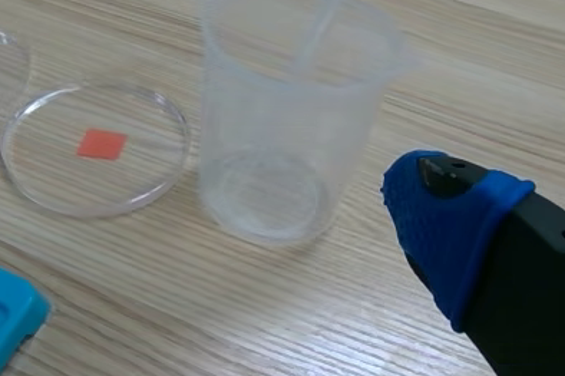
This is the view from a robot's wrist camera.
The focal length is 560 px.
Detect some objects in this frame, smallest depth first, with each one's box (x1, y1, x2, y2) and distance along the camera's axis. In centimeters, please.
- clear petri dish: [0, 82, 191, 218], 28.2 cm
- orange tape strip: [76, 128, 128, 161], 28.5 cm

